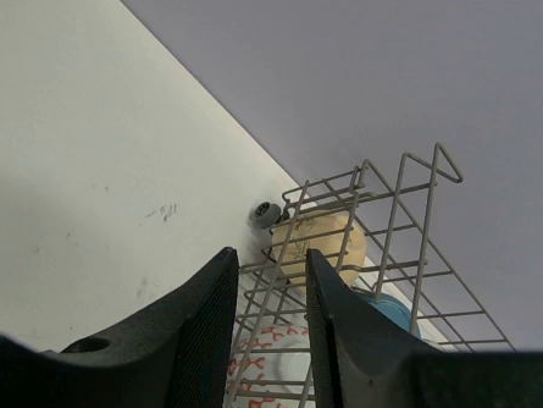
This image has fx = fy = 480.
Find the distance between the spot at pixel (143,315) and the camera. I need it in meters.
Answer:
0.092 meters
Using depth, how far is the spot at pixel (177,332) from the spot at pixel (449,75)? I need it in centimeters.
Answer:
46.1 centimeters
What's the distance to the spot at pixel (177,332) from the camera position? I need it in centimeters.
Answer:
8.2 centimeters
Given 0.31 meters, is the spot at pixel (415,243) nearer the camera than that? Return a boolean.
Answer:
False
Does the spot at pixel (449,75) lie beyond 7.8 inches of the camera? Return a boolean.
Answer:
True
